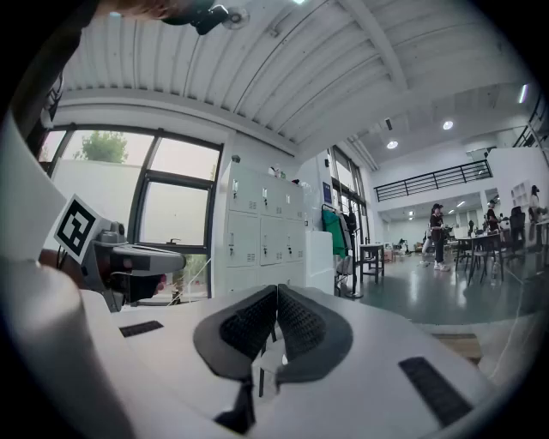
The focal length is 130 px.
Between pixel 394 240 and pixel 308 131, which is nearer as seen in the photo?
pixel 308 131

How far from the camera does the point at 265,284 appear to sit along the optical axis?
3.615 ft

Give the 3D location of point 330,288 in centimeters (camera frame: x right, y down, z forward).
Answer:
(71.2, 91.2, 154.5)

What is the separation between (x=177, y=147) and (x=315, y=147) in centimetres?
207.8

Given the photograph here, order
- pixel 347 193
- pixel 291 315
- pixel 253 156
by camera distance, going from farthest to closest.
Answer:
pixel 347 193
pixel 253 156
pixel 291 315

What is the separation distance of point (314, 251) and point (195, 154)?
204.3 centimetres

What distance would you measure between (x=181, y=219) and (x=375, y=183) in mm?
7423

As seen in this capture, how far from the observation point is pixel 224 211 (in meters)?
1.006

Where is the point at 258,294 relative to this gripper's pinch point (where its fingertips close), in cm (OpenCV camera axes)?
(-0.7, 0.2, -1.9)

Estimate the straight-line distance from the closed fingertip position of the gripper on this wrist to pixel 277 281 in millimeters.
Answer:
1200

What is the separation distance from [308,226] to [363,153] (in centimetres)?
552.0

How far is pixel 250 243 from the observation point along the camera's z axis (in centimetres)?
107.2

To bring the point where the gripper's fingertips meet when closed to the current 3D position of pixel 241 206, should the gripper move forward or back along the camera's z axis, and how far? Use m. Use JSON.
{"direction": "forward", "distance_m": 0.967}

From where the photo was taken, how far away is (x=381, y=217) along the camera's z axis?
486.4 cm

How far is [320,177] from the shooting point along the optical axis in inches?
105.03

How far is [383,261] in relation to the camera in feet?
8.065

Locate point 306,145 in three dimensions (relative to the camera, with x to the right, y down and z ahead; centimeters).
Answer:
(50.7, -129.6, 203.2)

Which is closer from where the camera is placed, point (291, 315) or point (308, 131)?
point (291, 315)

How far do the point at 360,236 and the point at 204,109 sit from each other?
18.041 ft

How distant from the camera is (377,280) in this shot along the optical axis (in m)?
2.082

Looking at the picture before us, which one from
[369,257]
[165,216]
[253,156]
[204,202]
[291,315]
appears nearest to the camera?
[291,315]

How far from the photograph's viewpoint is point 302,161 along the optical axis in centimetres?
230.5

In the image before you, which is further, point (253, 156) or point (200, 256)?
point (253, 156)

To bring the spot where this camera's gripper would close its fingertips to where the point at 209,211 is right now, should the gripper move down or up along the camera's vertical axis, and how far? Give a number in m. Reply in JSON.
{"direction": "up", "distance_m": 0.167}

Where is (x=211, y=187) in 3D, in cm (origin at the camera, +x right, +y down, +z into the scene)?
(-88.4, -44.3, 160.7)

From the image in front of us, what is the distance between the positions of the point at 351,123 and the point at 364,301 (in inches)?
98.24

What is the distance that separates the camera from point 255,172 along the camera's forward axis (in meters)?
1.199
